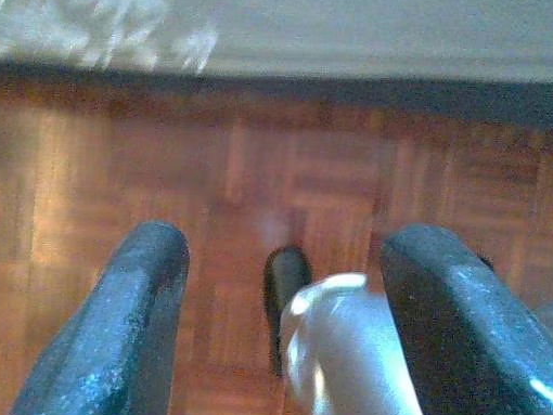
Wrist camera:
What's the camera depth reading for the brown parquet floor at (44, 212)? 618 millimetres
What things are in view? Two gripper fingers, a shiny silvery-white object, a dark elongated object, a wooden floor and a grey surface.
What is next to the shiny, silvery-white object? A dark, rounded, elongated object is just to its left.
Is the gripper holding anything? It doesn't seem to be clearly gripping anything, though a shiny object is close to the right finger.
